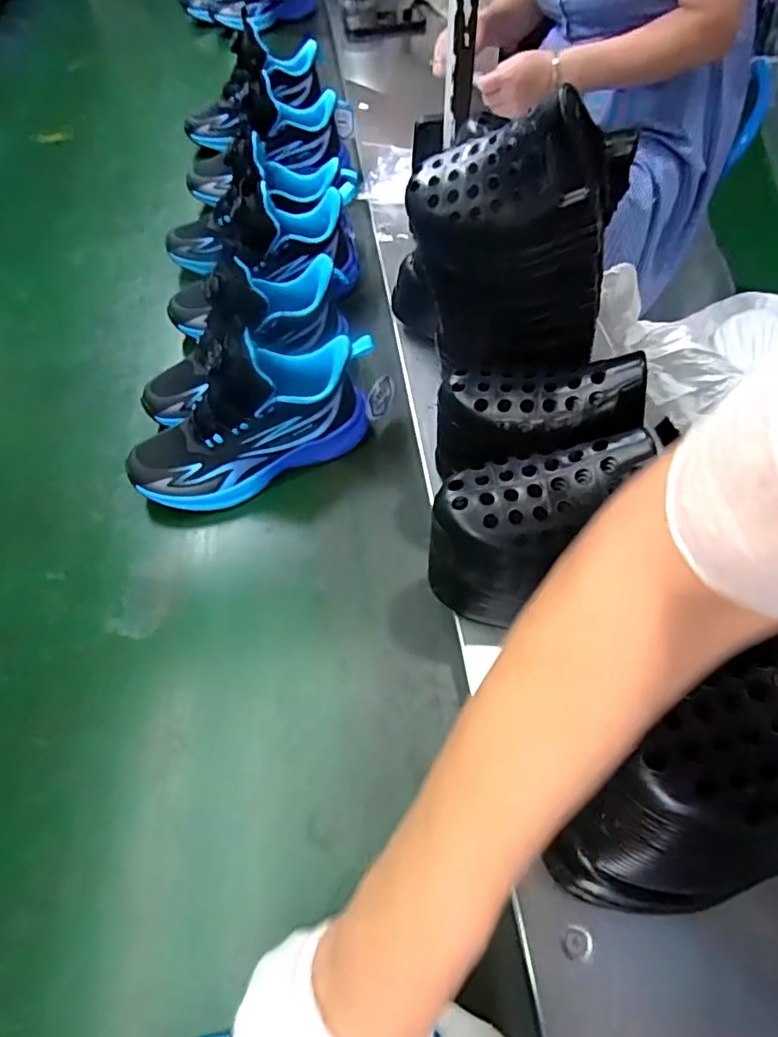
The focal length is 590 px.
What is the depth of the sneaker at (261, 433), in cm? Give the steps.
Edges: (125, 466), (352, 358)
Actual span across the line of sight: about 23.9 cm
Span in pixels = sqrt((352 - 125)^2 + (466 - 358)^2) = 251 px
Distance = focal length * actual span / span in pixels = 590 * 23.9 / 251 = 56.2 cm
